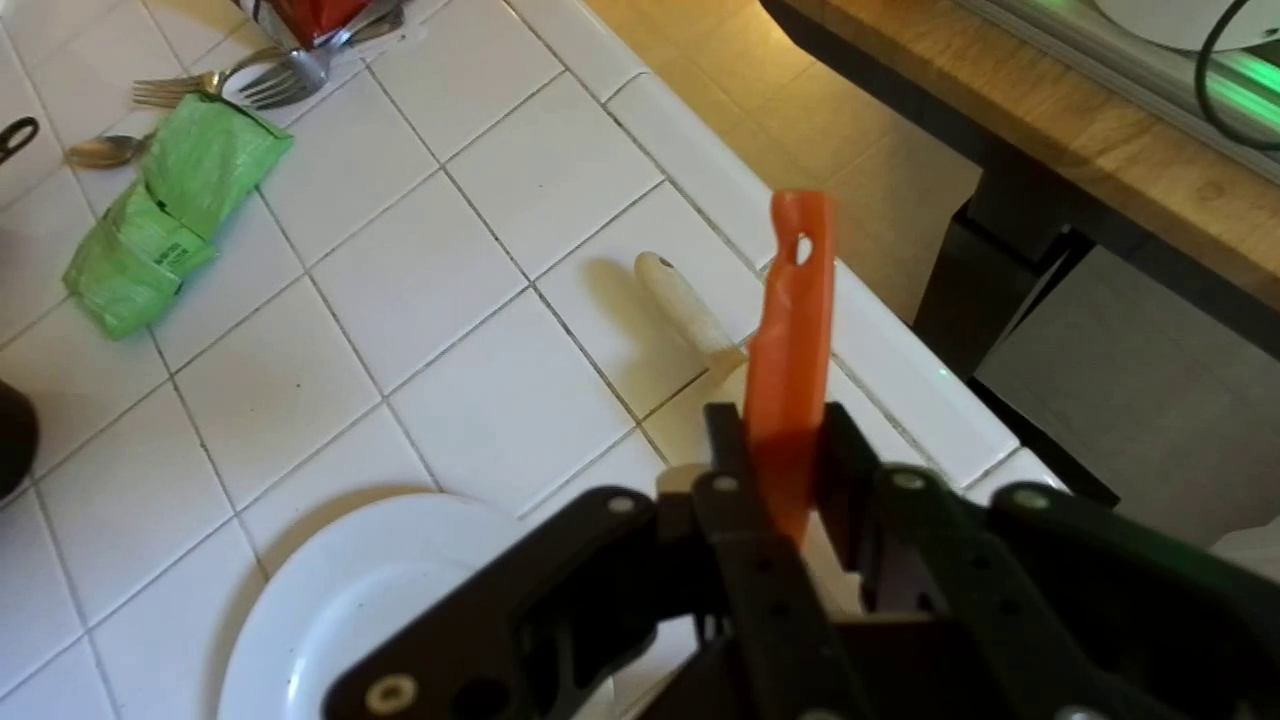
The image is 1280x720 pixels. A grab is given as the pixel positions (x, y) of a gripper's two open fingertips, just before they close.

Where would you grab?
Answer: [[108, 186], [122, 133]]

